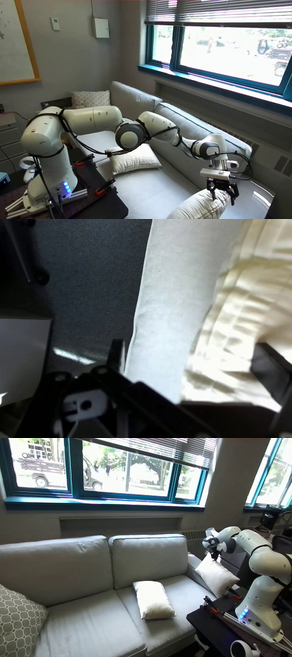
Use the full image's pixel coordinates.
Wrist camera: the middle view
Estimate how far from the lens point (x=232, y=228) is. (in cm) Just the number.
36.6
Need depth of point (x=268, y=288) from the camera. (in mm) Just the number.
159
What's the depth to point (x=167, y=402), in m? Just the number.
0.087
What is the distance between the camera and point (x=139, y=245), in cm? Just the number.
108.7
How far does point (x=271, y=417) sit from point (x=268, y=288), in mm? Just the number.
97
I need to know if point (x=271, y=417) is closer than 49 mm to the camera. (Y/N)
N
